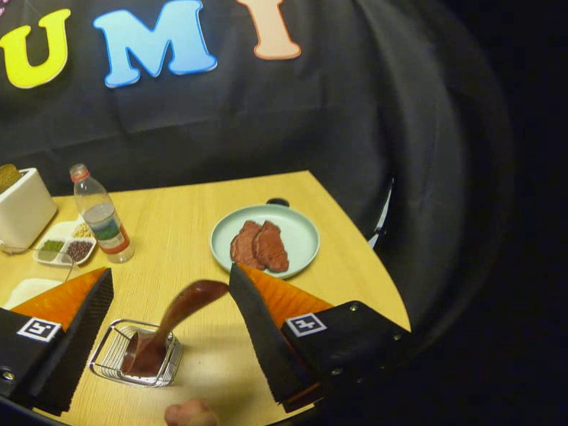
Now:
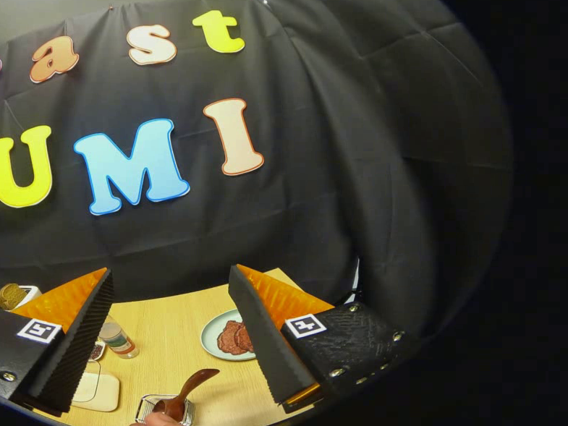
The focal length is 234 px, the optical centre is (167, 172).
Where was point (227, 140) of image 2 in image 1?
[261, 25]
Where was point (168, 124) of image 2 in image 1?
[196, 3]
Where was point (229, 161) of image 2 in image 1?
[262, 44]
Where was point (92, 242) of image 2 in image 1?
[105, 119]
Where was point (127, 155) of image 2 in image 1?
[150, 28]
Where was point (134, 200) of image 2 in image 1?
[155, 72]
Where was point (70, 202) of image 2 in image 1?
[85, 78]
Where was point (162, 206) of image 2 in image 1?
[185, 80]
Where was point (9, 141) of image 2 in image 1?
[26, 28]
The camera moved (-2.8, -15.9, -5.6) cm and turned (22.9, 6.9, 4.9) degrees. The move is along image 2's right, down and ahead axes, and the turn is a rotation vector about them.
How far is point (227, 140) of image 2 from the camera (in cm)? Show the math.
In image 1: (261, 25)
Lens distortion: too large to triangulate
Depth ~ 80.3 cm
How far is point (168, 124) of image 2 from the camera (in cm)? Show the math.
In image 1: (196, 3)
Lens distortion: too large to triangulate
Depth ~ 80.9 cm
